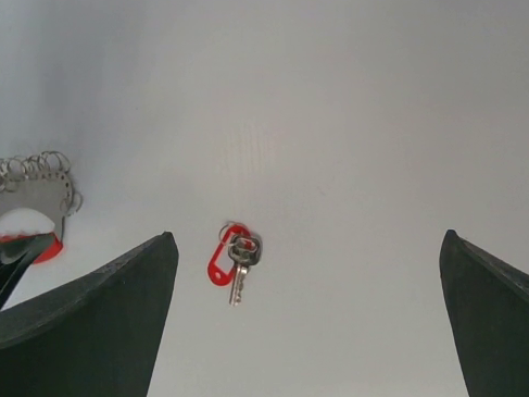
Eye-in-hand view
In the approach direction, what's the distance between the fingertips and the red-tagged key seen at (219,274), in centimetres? I'd say 9.0 cm.
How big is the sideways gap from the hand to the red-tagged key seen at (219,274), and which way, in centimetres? That's 6.6 cm left.
